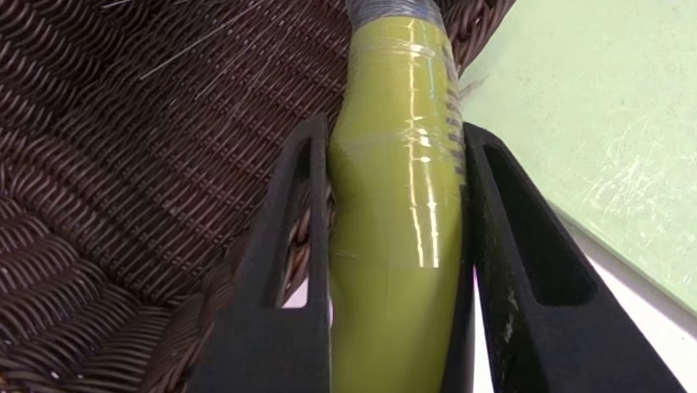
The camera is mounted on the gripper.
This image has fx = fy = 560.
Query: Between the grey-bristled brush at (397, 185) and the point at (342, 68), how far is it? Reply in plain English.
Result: Going straight from the point at (342, 68) to the grey-bristled brush at (397, 185) covers 22.5 cm.
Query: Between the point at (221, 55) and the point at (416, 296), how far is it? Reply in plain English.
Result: Going straight from the point at (416, 296) to the point at (221, 55) covers 25.5 cm.
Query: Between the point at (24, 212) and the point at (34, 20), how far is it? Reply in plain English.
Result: Going straight from the point at (34, 20) to the point at (24, 212) covers 10.3 cm.
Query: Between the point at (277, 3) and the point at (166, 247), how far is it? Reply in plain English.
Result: Going straight from the point at (166, 247) to the point at (277, 3) covers 15.5 cm.
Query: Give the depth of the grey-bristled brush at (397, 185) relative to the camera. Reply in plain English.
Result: Measured from the camera, the grey-bristled brush at (397, 185) is 10.4 cm away.
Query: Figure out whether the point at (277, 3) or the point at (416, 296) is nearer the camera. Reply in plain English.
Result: When the point at (416, 296) and the point at (277, 3) are compared by distance to the camera, the closer is the point at (416, 296).
